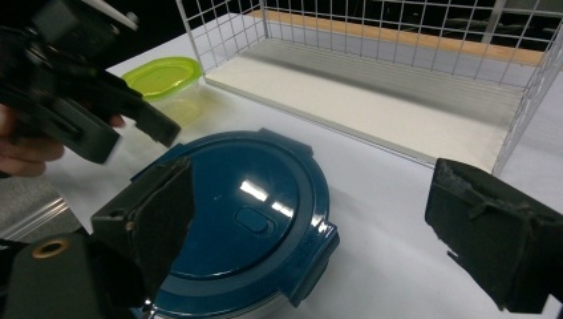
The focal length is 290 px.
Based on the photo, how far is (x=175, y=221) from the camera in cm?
8.0

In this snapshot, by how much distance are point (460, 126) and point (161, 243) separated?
0.314 meters

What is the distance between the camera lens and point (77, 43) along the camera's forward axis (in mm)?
226

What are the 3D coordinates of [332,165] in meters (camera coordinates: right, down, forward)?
(0.053, 0.006, 0.298)

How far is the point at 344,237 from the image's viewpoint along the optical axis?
9.38 inches

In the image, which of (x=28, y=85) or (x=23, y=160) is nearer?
(x=28, y=85)

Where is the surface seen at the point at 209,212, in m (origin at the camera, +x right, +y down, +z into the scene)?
(-0.047, 0.035, 0.189)

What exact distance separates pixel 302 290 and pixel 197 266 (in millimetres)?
60

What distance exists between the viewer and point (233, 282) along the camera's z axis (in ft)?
0.512

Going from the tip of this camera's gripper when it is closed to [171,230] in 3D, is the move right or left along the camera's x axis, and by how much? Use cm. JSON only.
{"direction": "left", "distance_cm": 3.8}

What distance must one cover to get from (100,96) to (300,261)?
0.696 ft

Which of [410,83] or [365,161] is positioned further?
[410,83]

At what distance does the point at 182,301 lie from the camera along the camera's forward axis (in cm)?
15.2

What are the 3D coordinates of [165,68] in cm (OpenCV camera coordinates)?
(-15.5, -12.2, 38.5)

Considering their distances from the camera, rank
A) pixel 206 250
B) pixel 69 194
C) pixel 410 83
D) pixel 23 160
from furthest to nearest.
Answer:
pixel 410 83 → pixel 69 194 → pixel 23 160 → pixel 206 250

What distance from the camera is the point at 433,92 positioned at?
1.126ft

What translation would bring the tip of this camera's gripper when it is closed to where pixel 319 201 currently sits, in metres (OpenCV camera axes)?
(0.016, 0.020, 0.072)

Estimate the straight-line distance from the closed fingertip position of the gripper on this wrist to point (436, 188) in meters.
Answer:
0.046

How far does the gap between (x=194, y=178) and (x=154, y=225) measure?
145 mm

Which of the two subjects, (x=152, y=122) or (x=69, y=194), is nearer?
(x=152, y=122)

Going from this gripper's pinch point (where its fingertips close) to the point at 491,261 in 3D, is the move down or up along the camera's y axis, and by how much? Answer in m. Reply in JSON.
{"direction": "down", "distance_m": 0.018}

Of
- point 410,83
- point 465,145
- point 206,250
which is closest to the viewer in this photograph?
point 206,250

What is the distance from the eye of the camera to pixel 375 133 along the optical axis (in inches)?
11.99

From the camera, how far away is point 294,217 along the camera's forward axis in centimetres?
17.8

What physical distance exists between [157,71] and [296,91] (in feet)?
0.615

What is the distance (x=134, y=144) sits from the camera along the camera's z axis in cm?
36.5

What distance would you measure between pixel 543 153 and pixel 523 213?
0.945ft
